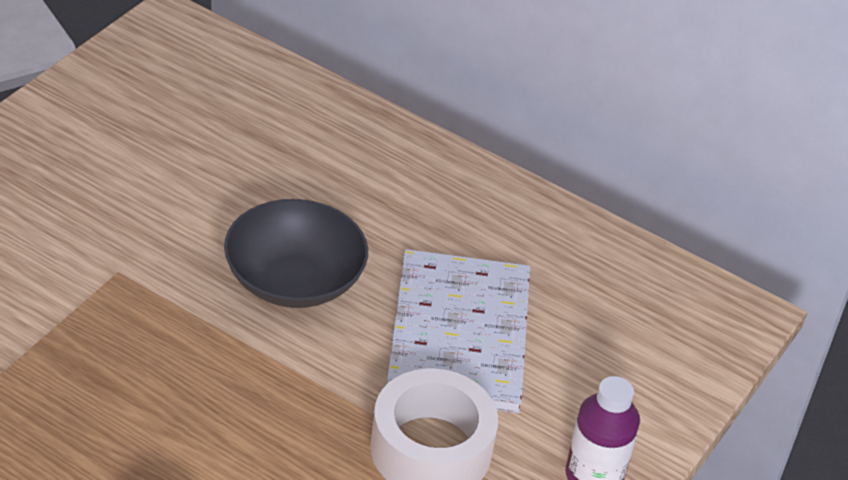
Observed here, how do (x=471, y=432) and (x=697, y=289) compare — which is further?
(x=697, y=289)

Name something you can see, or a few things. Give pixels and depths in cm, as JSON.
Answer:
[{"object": "book", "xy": [463, 322], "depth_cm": 176.6}, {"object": "bottle", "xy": [604, 433], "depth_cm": 159.0}]

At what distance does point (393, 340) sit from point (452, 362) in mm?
61

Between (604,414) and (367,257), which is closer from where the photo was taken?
(604,414)

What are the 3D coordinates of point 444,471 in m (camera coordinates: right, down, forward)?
(0.018, 0.201, 1.598)

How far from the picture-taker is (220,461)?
162.8 cm

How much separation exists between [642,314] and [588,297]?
5.6 centimetres

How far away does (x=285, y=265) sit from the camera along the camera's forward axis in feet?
5.94

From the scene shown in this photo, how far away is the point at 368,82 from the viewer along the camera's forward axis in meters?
2.18

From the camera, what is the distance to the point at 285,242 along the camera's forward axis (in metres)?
1.83

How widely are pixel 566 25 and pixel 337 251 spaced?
0.36 metres

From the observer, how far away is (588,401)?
1607 mm

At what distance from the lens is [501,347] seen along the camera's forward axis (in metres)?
1.75

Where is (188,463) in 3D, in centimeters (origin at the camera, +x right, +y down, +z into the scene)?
(-20.8, 19.7, 162.3)

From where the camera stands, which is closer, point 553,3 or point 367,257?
point 367,257

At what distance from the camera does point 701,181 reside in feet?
6.47

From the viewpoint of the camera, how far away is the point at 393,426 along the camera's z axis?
1.61 m

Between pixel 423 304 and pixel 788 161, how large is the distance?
41.7 cm
